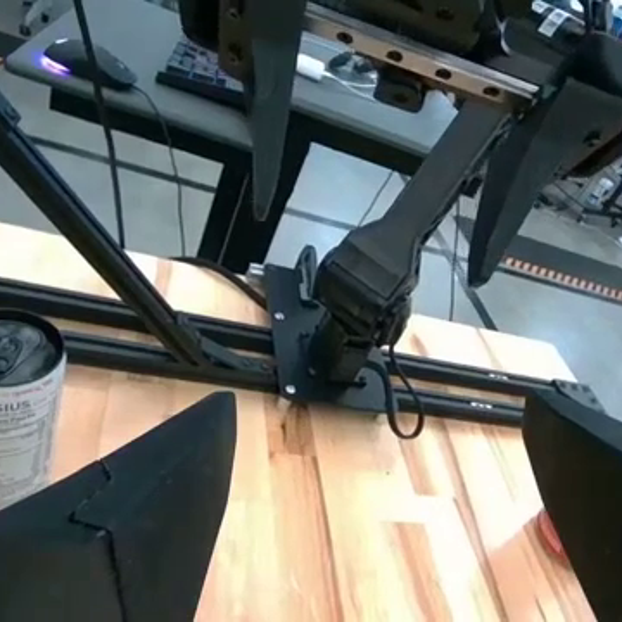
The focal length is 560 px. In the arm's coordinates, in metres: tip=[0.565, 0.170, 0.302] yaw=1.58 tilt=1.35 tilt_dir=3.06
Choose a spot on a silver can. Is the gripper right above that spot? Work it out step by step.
Silver can: pixel (2, 415)
Spot straight below the gripper: below the picture
Error right in the picture ≈ -0.120 m
Error up in the picture ≈ 0.116 m
Picture right, in the arm's axes = (cos(yaw), sin(yaw)) = (cos(1.58), sin(1.58)) = (-0.009, 1.000)
Picture up, in the arm's axes = (-sin(yaw), cos(yaw)) = (-1.000, -0.009)
Move = error right · picture right + error up · picture up = -0.120 · (-0.009, 1.000) + 0.116 · (-1.000, -0.009) = (-0.115, -0.121) m
Goal = tip + move = (0.565, 0.170) + (-0.115, -0.121) = (0.450, 0.049) m
Distance to move = √((-0.115)² + (-0.121)²) = 0.167 m
Lined up (within 0.02 m)? 0.167 ≥ 0.02, so no
